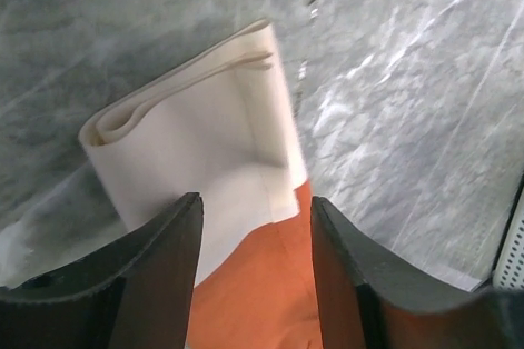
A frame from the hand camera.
> How far are the gripper fingertips from the orange fabric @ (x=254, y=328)?
4.0 inches
